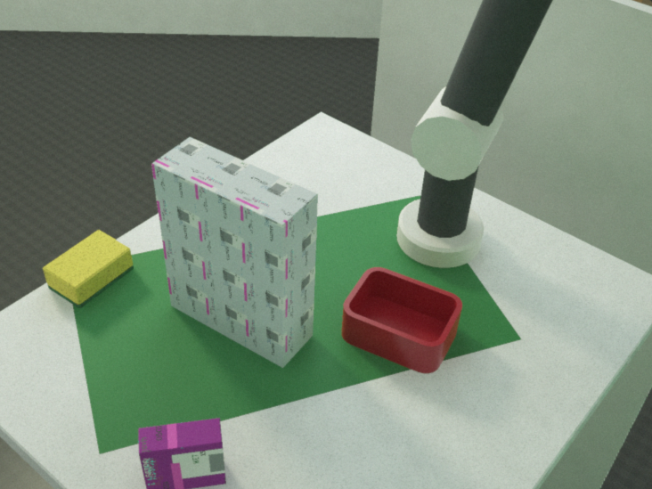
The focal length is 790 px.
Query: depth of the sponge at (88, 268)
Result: 97.3 centimetres
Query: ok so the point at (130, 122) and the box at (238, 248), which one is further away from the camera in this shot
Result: the point at (130, 122)
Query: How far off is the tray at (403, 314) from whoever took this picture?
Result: 98.0 centimetres
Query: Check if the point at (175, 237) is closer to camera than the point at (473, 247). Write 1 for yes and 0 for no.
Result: 1
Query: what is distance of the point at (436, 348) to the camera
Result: 88.9 centimetres
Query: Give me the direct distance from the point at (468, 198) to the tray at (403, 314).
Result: 17.1 centimetres
